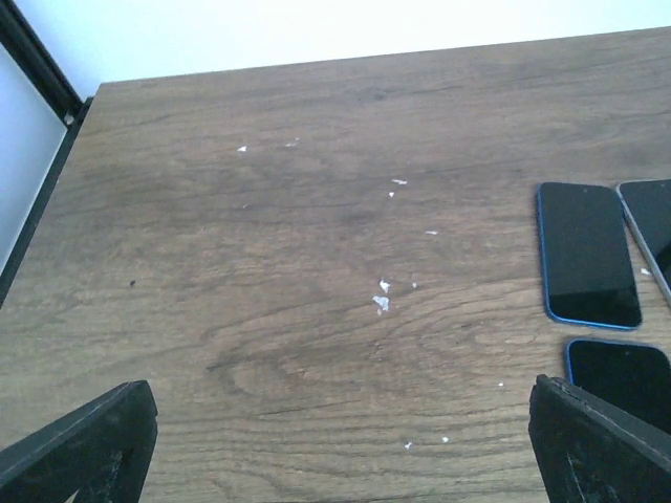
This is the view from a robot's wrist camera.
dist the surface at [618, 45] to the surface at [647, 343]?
About 0.423 metres.

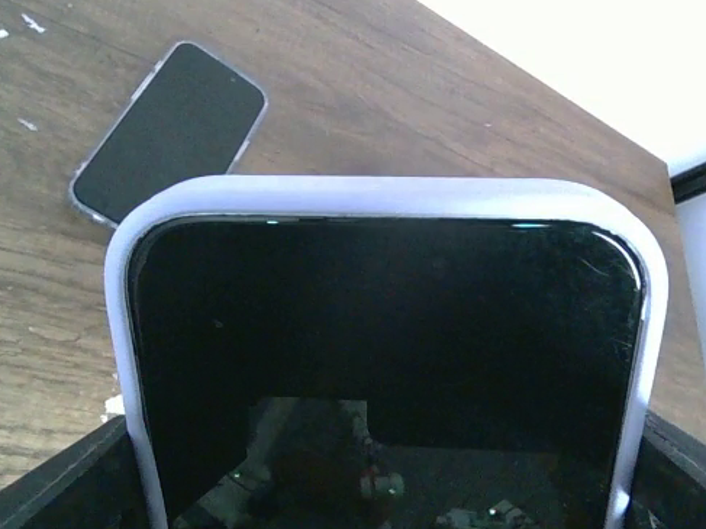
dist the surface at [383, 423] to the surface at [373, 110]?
About 0.431 metres.

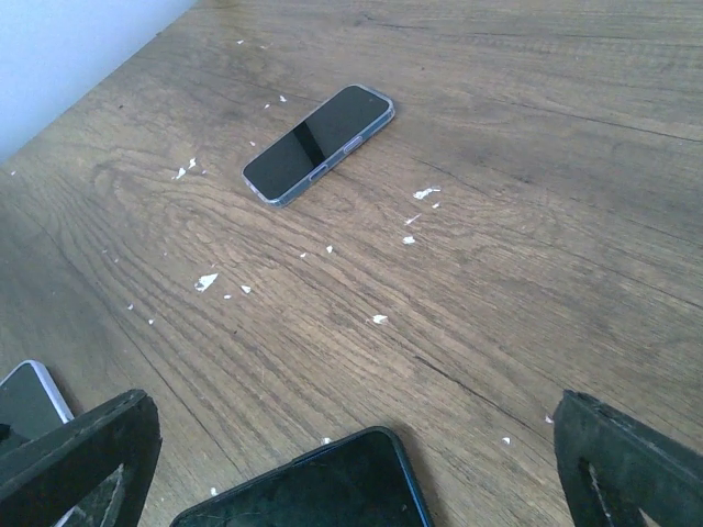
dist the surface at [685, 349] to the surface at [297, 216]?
About 0.282 metres.

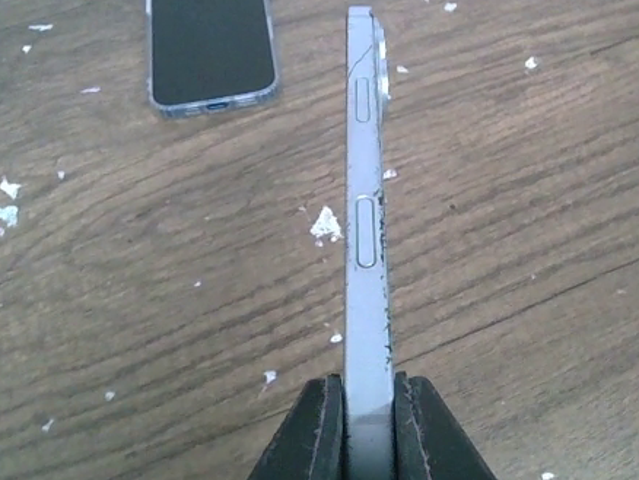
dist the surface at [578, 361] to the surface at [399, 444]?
About 0.198 metres.

